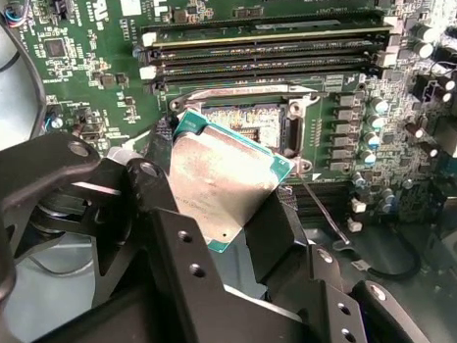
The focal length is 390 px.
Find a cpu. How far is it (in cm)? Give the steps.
Position in the image: (222, 182)
Opposite edges: (171, 162), (257, 207)
Apparent span = sqrt((257 - 171)^2 + (207 - 162)^2) = 97 px
Physical span ≈ 3.6 cm
Depth = focal length * physical span / apparent span = 390 * 3.6 / 97 = 14.5 cm
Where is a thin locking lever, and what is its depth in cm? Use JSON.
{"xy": [325, 213], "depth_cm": 31.4}
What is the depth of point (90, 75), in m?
0.260
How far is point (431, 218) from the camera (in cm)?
31.9
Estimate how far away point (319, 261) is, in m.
0.115
